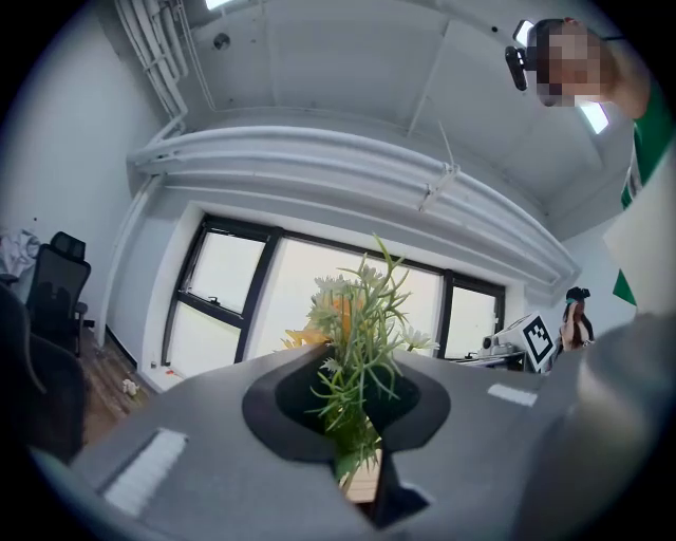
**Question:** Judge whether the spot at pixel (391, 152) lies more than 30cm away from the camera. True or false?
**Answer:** True

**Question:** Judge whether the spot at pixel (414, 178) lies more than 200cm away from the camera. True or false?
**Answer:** False

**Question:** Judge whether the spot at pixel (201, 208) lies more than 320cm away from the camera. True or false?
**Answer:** False

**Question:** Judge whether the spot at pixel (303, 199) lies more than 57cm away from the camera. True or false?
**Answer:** True

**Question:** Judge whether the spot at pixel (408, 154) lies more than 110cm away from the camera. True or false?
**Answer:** False

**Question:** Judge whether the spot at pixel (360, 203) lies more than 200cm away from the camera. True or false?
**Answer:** False

